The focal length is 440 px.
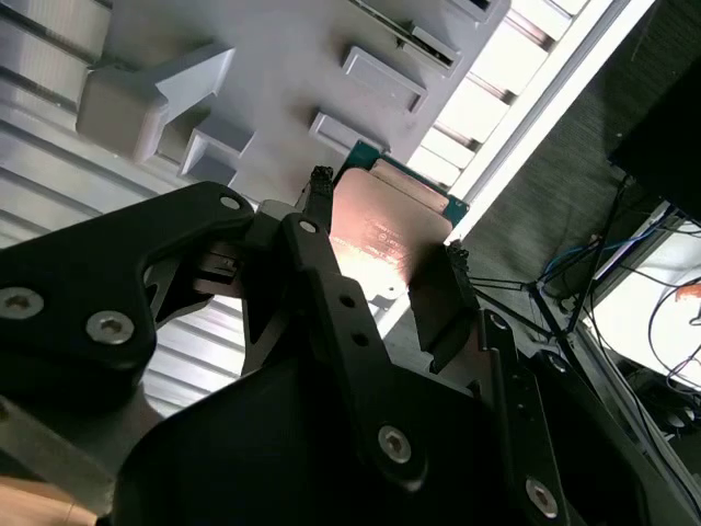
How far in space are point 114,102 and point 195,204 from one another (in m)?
0.102

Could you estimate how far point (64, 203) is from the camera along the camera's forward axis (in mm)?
354

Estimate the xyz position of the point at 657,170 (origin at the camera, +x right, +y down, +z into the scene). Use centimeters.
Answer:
(74.3, -21.8, 103.3)

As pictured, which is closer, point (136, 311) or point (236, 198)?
point (136, 311)

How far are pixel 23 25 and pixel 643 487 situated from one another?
1.296 ft

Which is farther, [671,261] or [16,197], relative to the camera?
[671,261]

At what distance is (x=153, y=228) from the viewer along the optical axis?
8.5 cm

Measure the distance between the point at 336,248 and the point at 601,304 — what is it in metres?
1.382

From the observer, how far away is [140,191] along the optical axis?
34.7cm

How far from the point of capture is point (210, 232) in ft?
0.310

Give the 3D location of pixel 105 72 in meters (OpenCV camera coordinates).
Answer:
(-0.095, -0.073, 0.168)

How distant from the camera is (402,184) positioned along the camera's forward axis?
0.140 m

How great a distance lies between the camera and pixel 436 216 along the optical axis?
0.144 m

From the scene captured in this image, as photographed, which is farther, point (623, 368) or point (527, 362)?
point (623, 368)

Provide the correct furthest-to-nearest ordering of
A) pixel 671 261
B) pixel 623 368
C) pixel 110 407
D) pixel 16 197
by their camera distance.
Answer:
pixel 623 368 > pixel 671 261 > pixel 16 197 > pixel 110 407

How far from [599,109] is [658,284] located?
1.778ft

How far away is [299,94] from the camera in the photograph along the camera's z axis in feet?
0.980

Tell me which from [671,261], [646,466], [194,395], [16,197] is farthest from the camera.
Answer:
[671,261]

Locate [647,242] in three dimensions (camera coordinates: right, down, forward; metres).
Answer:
(0.820, -0.050, 1.179)

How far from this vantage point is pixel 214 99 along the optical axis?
0.990 ft

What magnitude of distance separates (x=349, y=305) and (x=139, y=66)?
0.285 m

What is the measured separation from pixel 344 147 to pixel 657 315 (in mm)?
1404

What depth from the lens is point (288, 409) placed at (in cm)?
6.8
